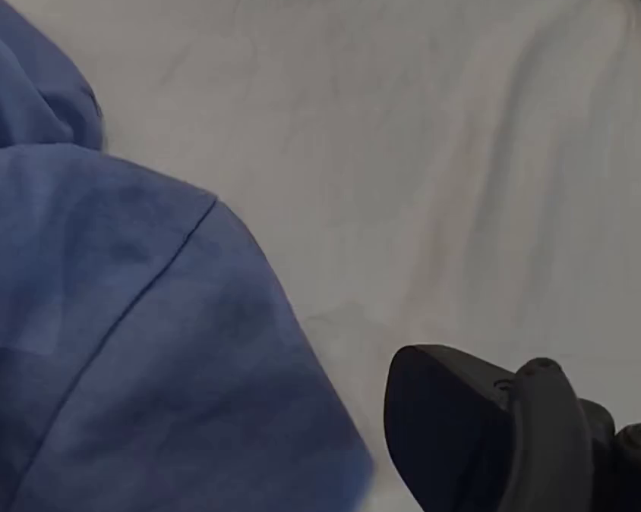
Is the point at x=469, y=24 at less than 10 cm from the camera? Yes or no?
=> No
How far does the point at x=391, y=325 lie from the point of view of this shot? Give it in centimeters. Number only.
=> 15.8
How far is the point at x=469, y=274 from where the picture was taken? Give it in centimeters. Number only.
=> 18.2
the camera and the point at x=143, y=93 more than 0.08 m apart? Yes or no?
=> Yes
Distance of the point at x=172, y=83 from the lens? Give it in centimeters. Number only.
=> 14.9
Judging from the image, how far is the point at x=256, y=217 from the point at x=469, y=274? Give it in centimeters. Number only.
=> 9.5
